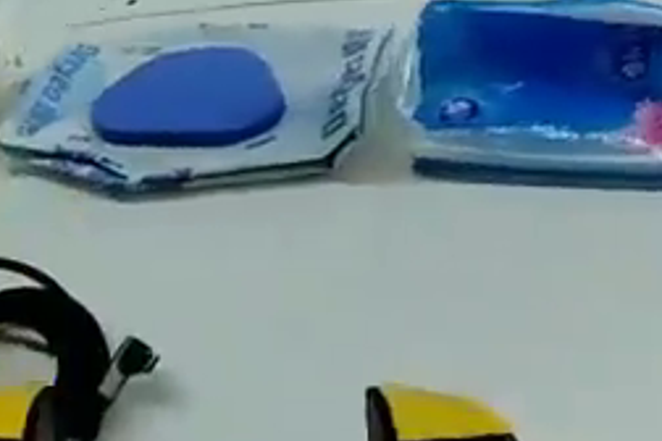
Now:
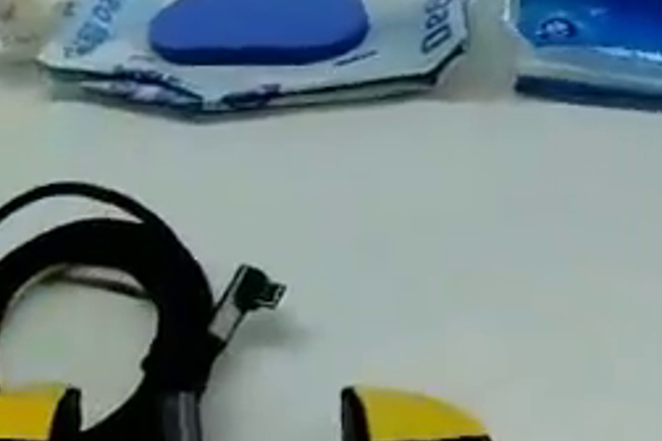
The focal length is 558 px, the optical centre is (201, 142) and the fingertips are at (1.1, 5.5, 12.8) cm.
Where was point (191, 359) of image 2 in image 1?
[85, 413]
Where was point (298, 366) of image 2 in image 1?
[186, 422]
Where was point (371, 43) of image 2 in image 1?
[283, 125]
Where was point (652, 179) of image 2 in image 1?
[542, 261]
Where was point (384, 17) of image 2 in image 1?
[300, 99]
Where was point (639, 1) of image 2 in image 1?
[550, 73]
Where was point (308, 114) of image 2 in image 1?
[220, 195]
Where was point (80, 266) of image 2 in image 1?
[15, 326]
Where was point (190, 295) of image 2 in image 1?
[90, 357]
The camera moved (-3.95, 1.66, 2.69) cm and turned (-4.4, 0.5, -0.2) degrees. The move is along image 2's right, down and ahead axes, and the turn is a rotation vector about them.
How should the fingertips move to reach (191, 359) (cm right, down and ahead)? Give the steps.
Same point in image 1: (85, 413)
Lens distortion: too large to triangulate
Depth by eye ≈ 15.1 cm
Right of the camera ≈ -0.3 cm
Down from the camera ≈ 6.2 cm
From the fingertips = (right, down, depth) - fingertips = (-0.3, 6.2, 15.1) - (1.1, 5.5, 12.8) = (-1.4, 0.7, 2.3) cm
Between the fingers? no
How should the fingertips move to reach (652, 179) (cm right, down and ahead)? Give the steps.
Same point in image 1: (542, 261)
Lens distortion: too large to triangulate
Depth by eye ≈ 15.2 cm
Right of the camera ≈ 16.3 cm
Down from the camera ≈ 1.4 cm
From the fingertips = (right, down, depth) - fingertips = (16.3, 1.4, 15.2) - (1.1, 5.5, 12.8) = (15.2, -4.1, 2.4) cm
Between the fingers? no
